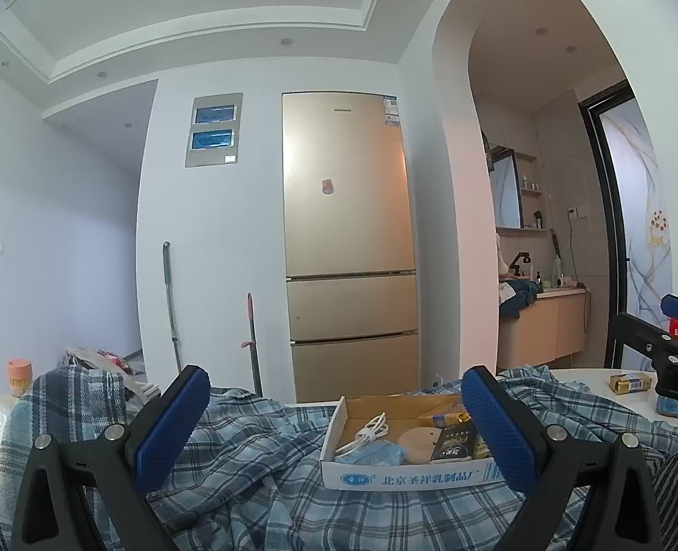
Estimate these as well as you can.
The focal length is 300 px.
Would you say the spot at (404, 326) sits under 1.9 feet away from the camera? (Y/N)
N.

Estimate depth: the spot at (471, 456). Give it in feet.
0.8 feet.

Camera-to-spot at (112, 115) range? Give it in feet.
5.9 feet.

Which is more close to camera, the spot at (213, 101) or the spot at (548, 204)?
The spot at (213, 101).

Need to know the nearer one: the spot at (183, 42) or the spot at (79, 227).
The spot at (183, 42).

